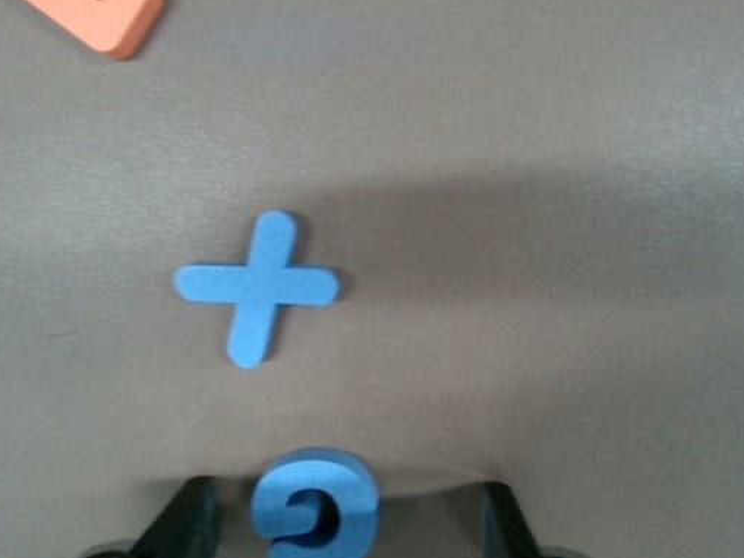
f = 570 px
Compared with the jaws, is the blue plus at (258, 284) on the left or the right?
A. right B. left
B.
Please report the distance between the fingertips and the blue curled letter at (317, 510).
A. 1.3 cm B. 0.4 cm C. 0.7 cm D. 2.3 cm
D.
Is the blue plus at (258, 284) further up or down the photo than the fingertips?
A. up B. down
A.
